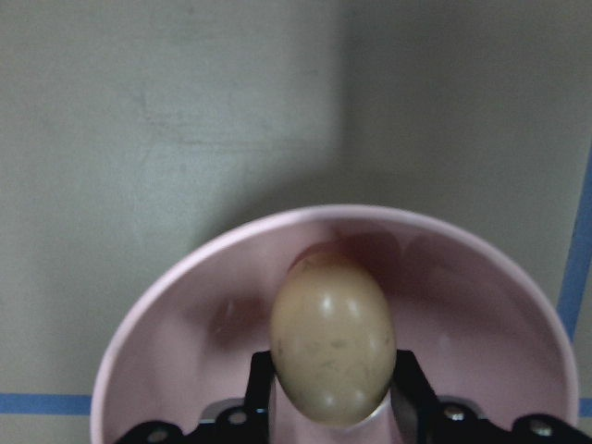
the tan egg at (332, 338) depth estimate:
0.133 m
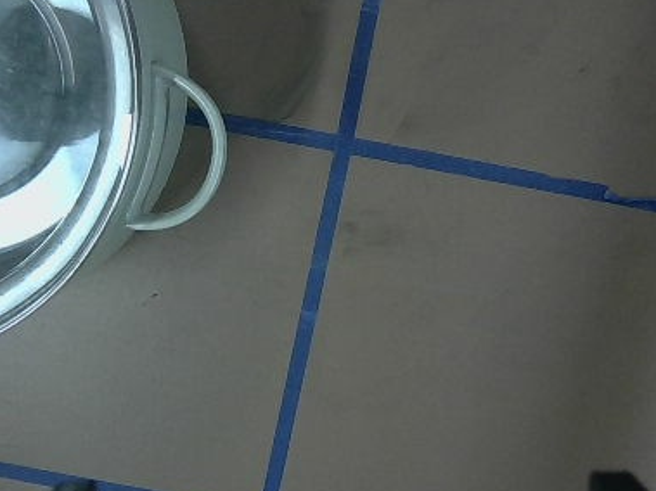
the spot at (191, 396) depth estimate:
0.488 m
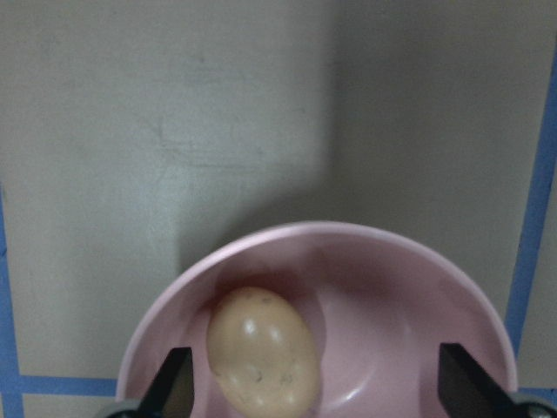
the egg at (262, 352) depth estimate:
0.151 m
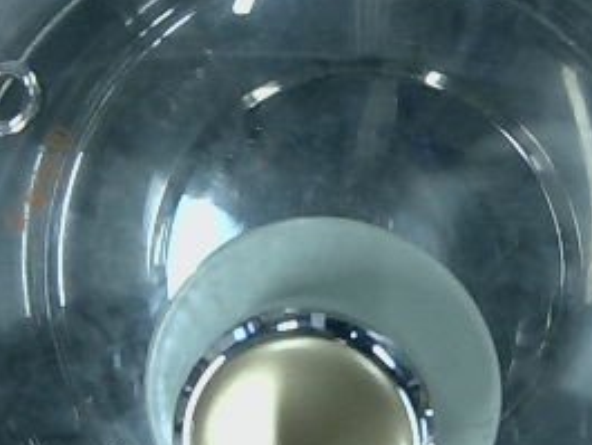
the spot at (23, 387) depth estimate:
0.268 m
